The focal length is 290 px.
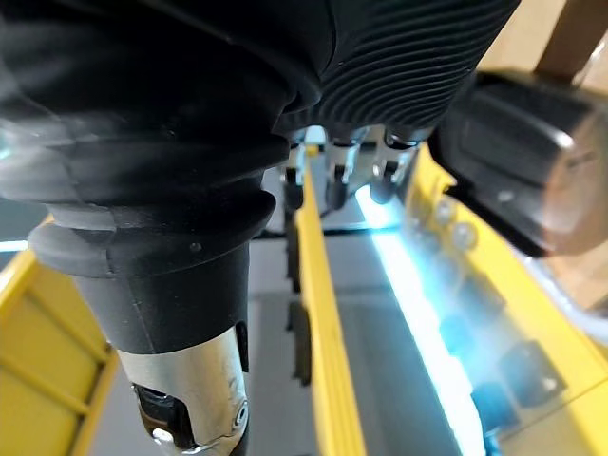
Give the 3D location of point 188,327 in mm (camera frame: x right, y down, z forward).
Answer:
(-28, 23, 74)

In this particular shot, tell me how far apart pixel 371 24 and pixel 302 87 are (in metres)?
0.021

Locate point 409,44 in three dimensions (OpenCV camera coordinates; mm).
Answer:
(31, -54, 79)

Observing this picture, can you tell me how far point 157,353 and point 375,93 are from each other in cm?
10.6

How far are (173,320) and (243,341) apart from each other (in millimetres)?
29

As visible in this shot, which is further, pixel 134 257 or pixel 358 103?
pixel 358 103

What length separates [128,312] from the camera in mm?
67

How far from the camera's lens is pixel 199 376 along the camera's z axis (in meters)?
0.082

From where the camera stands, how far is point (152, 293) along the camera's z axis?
0.066 m

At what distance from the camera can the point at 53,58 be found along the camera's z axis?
3.9cm

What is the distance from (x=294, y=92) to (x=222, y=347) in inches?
2.80

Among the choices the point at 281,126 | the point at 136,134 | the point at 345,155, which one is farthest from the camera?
the point at 345,155

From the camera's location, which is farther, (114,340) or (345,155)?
(345,155)

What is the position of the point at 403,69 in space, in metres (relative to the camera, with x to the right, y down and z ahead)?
(0.033, -0.053, 0.090)

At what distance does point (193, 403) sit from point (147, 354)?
30 mm

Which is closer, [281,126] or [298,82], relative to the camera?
[298,82]

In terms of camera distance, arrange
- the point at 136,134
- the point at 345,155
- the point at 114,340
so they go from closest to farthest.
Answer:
the point at 136,134 → the point at 114,340 → the point at 345,155

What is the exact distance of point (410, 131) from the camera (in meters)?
0.134

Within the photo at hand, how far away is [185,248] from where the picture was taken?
0.060 m

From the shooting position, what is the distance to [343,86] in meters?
0.093

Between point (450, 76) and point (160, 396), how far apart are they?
139 mm

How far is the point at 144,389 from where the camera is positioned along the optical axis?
0.081 metres

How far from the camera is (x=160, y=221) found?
5.9cm
